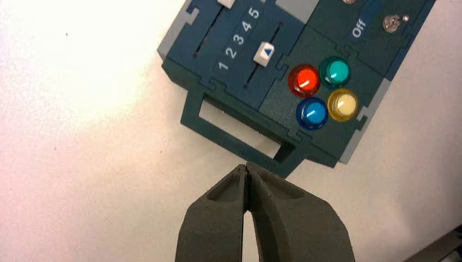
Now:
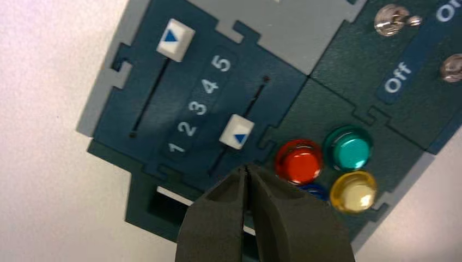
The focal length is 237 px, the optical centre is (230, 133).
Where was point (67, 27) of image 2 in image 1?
[18, 120]
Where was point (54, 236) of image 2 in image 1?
out of view
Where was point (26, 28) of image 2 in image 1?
out of view
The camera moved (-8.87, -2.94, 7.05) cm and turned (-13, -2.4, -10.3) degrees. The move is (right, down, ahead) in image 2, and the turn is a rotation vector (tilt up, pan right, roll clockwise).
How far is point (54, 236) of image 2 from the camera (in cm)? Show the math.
Same point in image 1: out of view, so can't triangulate
Depth by eye ~ 26.4 cm
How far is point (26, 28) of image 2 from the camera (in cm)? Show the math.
Same point in image 1: out of view, so can't triangulate
Depth by eye ~ 20.5 cm
